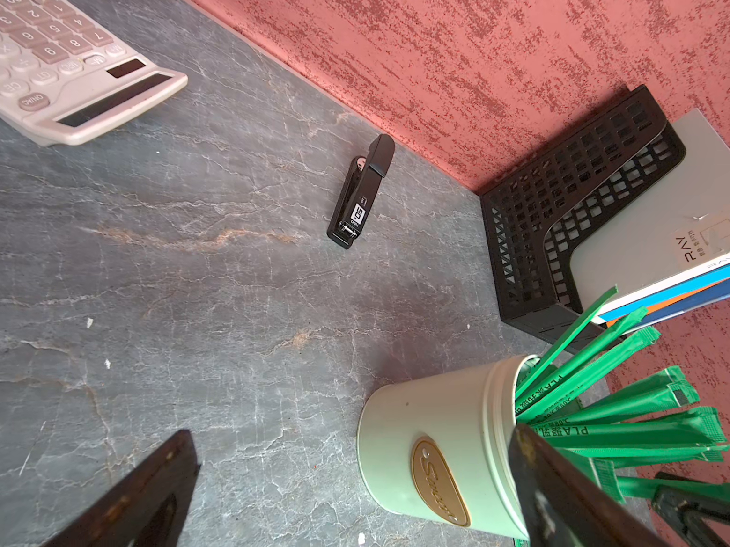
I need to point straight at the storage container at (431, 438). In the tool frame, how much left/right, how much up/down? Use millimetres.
right by 57 / down by 118

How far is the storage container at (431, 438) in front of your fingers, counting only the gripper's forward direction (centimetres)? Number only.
9

